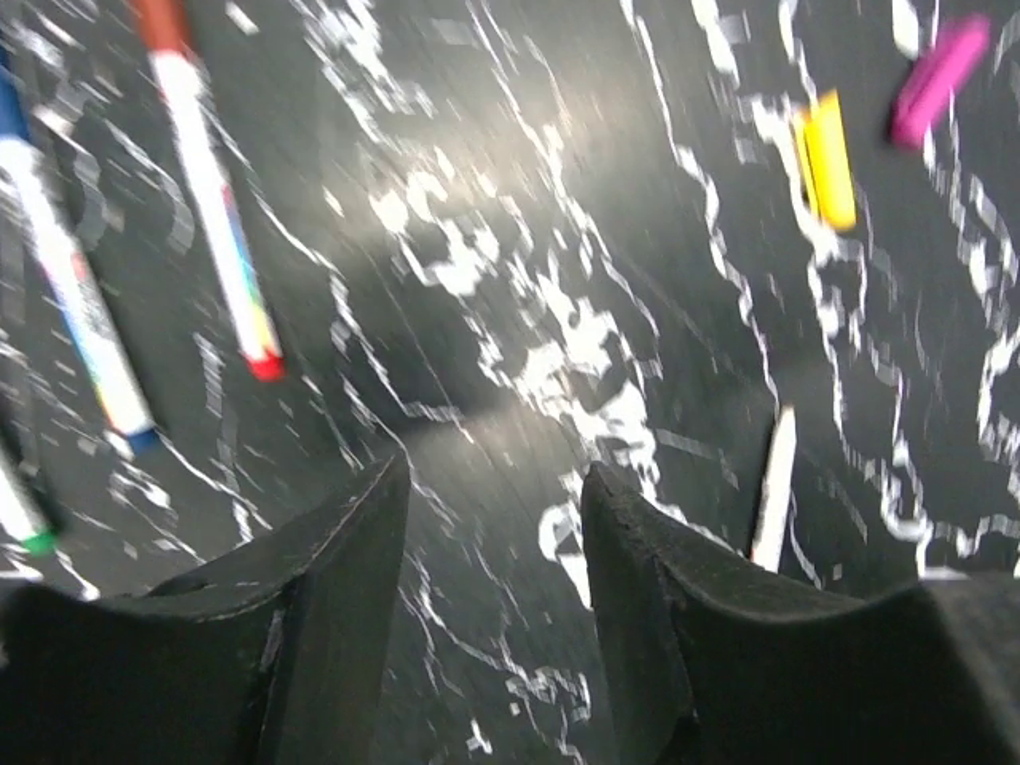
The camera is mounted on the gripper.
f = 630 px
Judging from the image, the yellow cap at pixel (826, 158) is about 0.046 m long.
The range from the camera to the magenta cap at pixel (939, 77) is 0.217 m.
